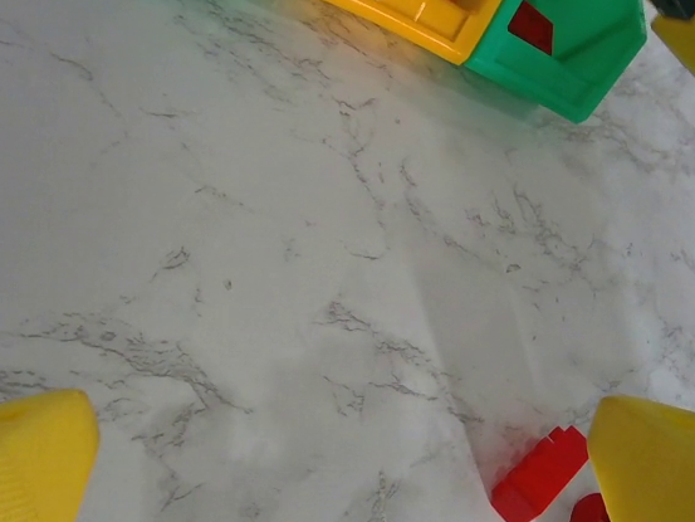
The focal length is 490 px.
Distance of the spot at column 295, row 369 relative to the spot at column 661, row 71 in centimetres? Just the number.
52.1
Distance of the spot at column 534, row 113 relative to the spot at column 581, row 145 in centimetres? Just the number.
5.8
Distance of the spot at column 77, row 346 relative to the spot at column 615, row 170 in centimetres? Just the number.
43.7
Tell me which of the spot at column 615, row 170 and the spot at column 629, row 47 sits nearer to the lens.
spot at column 629, row 47
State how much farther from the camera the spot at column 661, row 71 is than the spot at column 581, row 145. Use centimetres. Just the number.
10.7
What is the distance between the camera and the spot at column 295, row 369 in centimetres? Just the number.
24.5
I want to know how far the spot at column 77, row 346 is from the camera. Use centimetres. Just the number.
19.7
